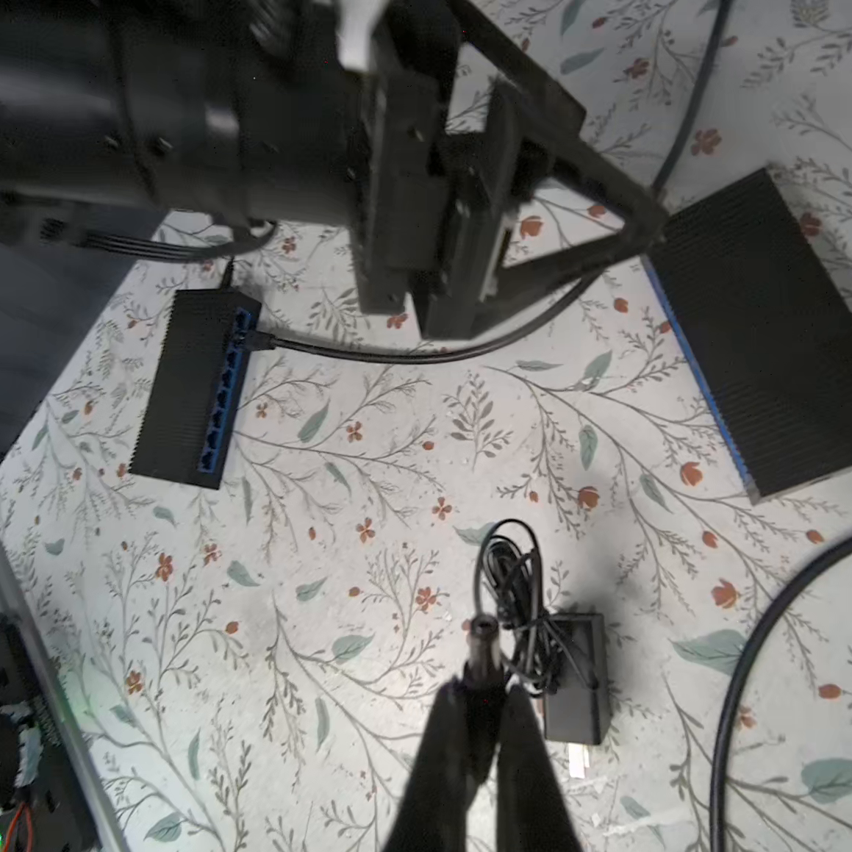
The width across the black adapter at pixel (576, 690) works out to 0.028 m.
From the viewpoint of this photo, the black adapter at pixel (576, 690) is 0.229 m away.
